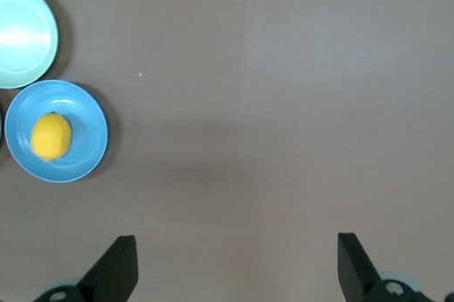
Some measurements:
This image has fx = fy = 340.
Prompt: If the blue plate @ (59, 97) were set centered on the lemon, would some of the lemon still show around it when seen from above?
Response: No.

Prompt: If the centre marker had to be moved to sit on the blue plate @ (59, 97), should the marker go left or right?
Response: Left.

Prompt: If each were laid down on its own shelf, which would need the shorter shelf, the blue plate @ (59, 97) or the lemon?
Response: The lemon.

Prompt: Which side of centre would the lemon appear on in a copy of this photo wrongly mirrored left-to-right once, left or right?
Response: Right.

